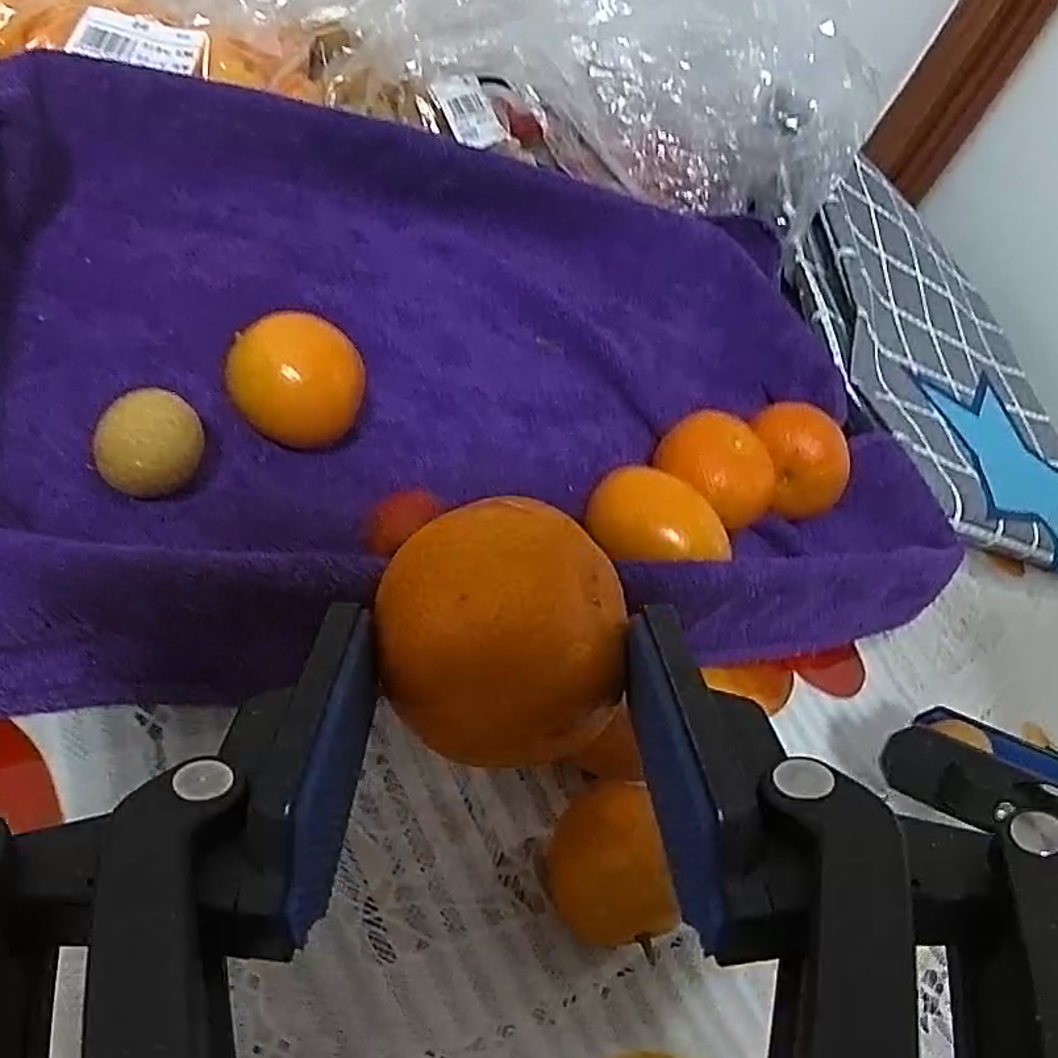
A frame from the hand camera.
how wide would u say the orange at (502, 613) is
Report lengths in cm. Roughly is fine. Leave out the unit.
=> 4
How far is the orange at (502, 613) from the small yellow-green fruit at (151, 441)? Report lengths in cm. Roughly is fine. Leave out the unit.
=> 9
